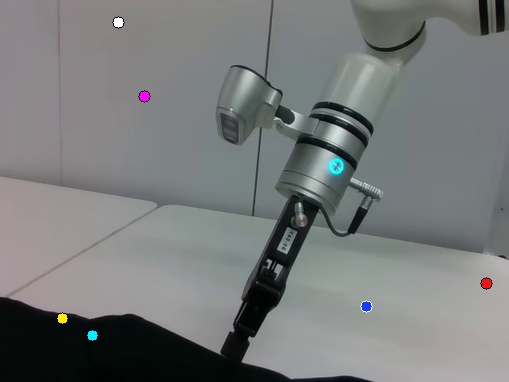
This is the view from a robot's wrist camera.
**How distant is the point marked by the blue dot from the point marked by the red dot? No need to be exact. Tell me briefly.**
Looks like 20 centimeters.

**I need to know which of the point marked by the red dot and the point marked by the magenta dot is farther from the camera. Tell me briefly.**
That would be the point marked by the magenta dot.

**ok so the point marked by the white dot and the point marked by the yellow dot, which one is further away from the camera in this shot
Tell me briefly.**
the point marked by the white dot

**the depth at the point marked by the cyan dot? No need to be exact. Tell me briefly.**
43 centimeters.

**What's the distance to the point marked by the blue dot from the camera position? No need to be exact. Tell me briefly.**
About 55 centimeters from the camera.

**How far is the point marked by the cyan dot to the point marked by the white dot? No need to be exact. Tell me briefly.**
I'd say 56 centimeters.

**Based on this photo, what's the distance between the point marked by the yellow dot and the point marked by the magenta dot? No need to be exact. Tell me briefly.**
I get 47 centimeters.

